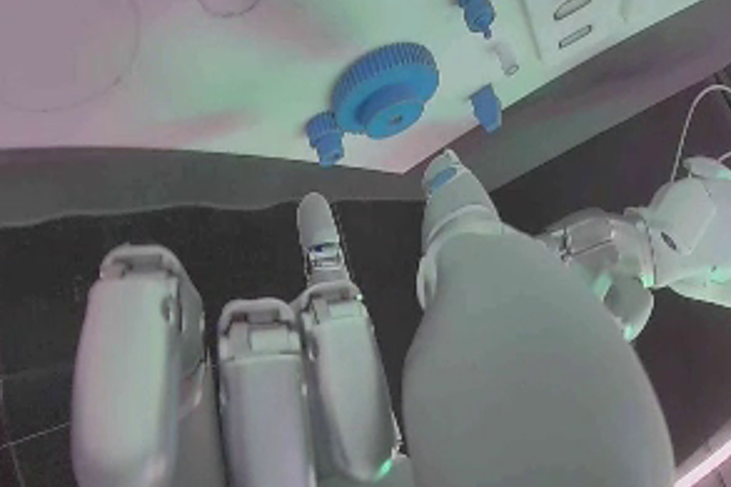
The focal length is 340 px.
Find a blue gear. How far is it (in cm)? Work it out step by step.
Location: (385, 91)
Opposite edges: (345, 131), (424, 51)
Size in the image = √((424 − 345)² + (131 − 51)²) = 112 px
True size ≈ 5.3 cm
Distance from the camera = focal length × true size / size in the image = 340 × 5.3 / 112 = 16.1 cm
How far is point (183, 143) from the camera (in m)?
0.142
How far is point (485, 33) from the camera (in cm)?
13.2
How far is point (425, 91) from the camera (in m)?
0.169
